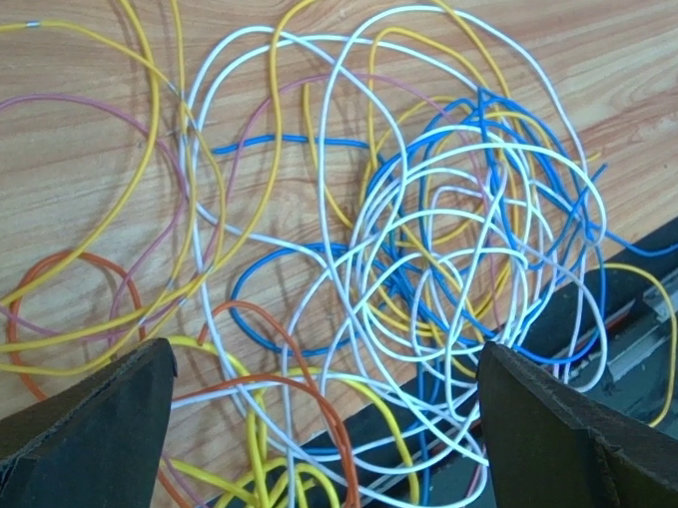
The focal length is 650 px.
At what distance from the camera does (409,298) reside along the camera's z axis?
0.256 meters

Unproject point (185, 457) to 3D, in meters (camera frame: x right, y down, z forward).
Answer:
(-0.049, 0.065, 0.203)

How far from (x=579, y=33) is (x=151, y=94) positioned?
0.239 m

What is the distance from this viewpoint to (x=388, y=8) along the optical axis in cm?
27.1

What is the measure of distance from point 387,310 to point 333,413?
6.9 centimetres

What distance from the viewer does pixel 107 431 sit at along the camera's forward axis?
102 mm

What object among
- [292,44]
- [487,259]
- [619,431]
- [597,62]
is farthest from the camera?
[597,62]

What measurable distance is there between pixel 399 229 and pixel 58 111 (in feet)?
0.432

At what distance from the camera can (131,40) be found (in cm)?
20.8

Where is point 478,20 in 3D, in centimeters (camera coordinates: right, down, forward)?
(6.3, -10.5, 29.7)

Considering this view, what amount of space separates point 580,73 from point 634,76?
50 mm

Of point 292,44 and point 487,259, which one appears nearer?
point 292,44

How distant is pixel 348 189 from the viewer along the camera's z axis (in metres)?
0.250

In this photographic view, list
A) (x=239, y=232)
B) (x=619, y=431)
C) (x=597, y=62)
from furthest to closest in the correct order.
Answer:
(x=597, y=62) → (x=239, y=232) → (x=619, y=431)

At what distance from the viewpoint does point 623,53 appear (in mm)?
367

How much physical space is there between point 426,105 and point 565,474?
0.206m

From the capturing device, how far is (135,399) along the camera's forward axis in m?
0.116

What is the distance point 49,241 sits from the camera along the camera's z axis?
188 millimetres

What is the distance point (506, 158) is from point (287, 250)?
127 mm

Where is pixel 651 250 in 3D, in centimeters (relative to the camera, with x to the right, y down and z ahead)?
(17.8, -0.2, 37.2)

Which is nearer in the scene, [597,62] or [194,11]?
[194,11]

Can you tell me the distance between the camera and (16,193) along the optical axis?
0.605 feet

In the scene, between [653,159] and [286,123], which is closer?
[286,123]
